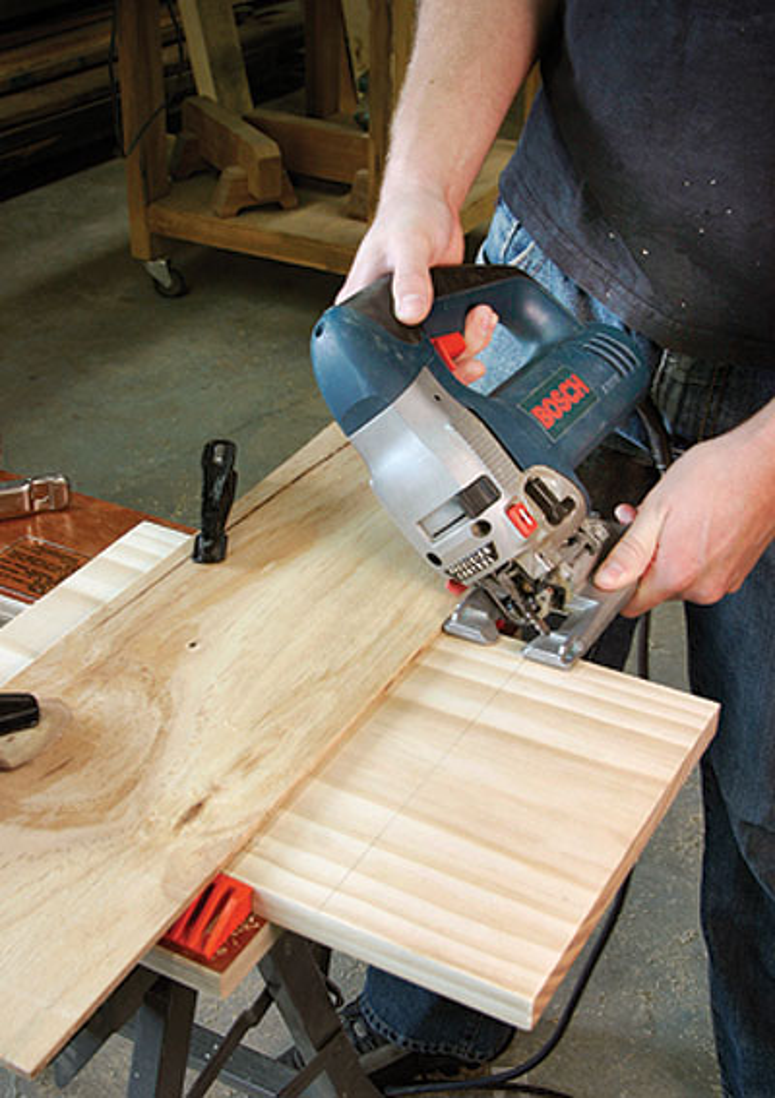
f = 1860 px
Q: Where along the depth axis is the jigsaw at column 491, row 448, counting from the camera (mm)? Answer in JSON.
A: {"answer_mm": 1264}
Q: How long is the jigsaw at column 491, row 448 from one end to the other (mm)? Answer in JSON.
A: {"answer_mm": 291}
